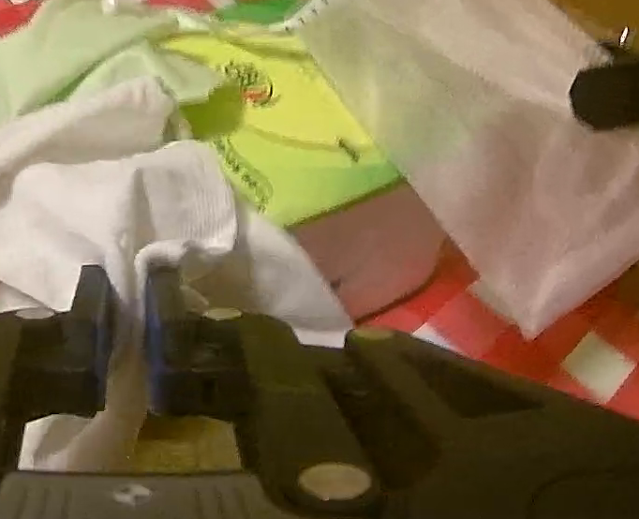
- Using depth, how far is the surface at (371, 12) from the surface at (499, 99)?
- about 5.6 cm
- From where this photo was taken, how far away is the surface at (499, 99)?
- about 20.8 cm
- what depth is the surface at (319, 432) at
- about 7.5 cm
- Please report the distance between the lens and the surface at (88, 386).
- about 9.3 cm
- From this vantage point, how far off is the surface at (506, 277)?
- about 22.5 cm
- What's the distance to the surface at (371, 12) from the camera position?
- about 22.9 cm
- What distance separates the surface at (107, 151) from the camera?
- about 18.0 cm
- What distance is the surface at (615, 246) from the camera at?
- about 20.7 cm
